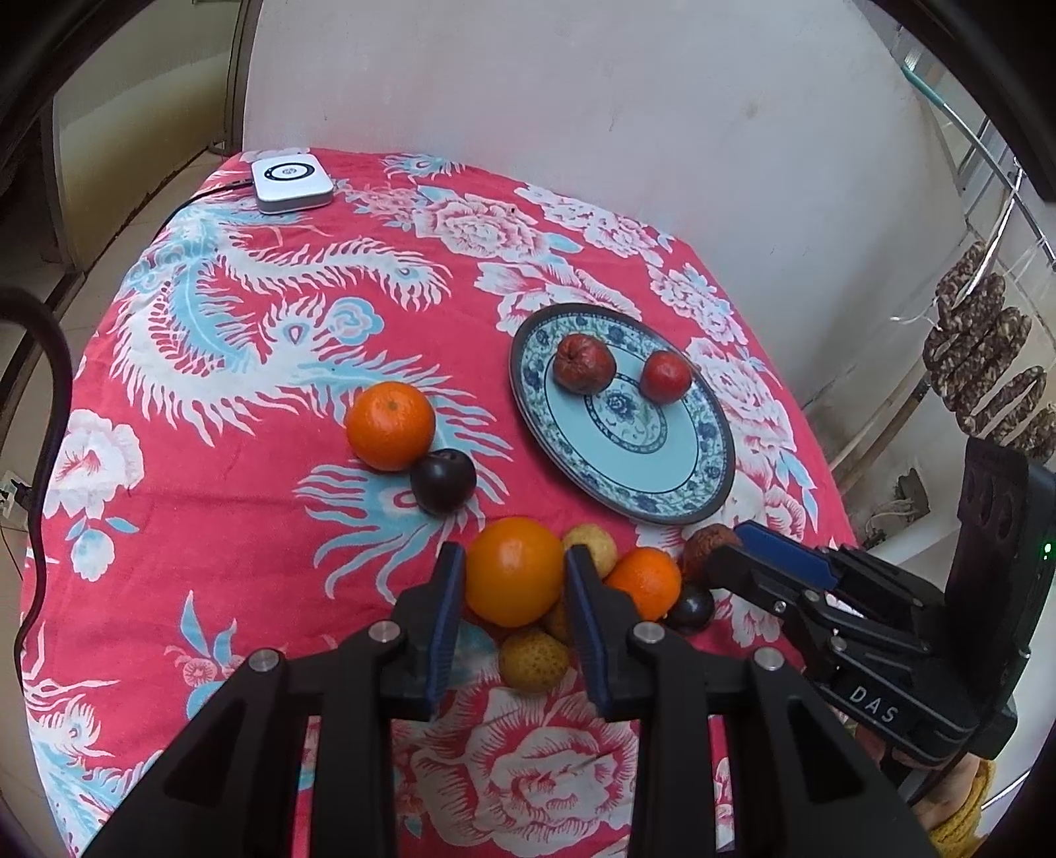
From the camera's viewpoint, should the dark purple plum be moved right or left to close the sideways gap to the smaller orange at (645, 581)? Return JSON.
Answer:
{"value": "right"}
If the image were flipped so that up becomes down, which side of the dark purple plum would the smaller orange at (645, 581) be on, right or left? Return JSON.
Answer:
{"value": "right"}
